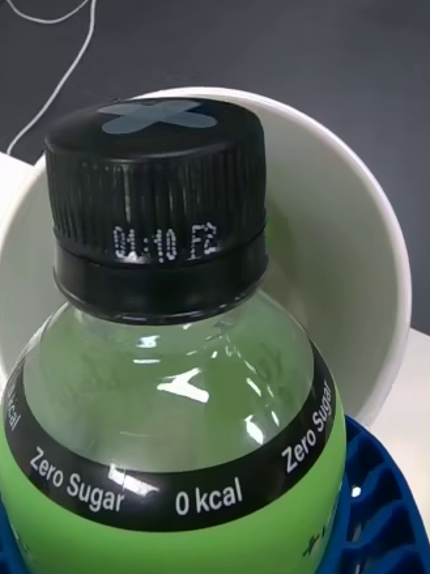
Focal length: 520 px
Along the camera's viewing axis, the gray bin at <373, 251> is 0.27 metres out.
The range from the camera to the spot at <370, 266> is 0.27 metres.
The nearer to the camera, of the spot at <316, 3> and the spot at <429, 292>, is the spot at <429, 292>.
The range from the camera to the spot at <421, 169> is 1.20 metres.
